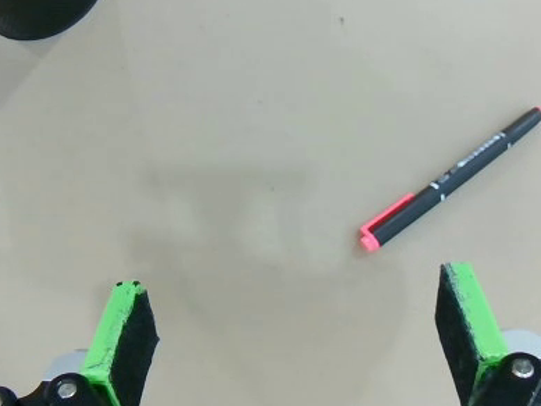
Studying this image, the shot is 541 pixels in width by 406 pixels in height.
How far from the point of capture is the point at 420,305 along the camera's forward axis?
25.3 centimetres

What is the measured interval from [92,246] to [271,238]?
89 millimetres

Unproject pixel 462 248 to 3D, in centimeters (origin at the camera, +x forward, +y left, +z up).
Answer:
(25.6, -10.2, -2.5)

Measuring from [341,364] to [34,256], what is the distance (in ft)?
0.539

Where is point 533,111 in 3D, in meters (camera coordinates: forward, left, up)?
(0.254, -0.148, 0.049)

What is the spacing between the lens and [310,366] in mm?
246

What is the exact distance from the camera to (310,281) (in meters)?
0.248

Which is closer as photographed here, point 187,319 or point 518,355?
point 518,355

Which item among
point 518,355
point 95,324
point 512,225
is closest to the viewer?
point 518,355

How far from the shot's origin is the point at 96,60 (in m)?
0.242

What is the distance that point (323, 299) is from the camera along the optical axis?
0.248 metres

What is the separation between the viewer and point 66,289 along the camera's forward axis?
0.773 feet

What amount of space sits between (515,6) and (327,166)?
0.157 metres

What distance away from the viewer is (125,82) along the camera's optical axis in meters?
0.243

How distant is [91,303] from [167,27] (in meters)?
0.145

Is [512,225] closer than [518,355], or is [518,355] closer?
[518,355]

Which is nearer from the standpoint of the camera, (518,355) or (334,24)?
(518,355)

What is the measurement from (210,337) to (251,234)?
55 millimetres

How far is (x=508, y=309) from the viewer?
0.846 feet

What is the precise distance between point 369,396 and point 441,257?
8.2 centimetres

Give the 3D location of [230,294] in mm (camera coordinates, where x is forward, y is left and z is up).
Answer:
(244, 20, -45)

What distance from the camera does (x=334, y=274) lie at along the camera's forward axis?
0.816 feet

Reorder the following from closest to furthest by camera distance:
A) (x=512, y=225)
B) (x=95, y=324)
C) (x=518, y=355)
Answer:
(x=518, y=355)
(x=95, y=324)
(x=512, y=225)
